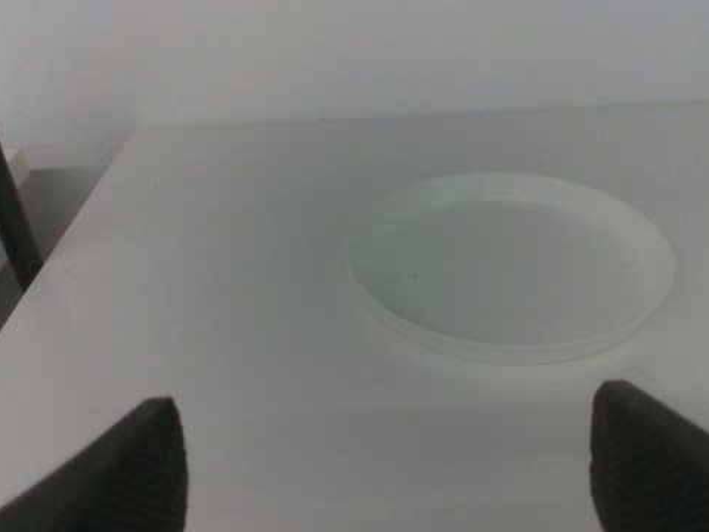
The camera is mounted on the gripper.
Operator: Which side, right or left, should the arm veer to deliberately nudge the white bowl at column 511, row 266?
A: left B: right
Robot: B
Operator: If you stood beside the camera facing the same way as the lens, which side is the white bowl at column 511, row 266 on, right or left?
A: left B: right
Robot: B
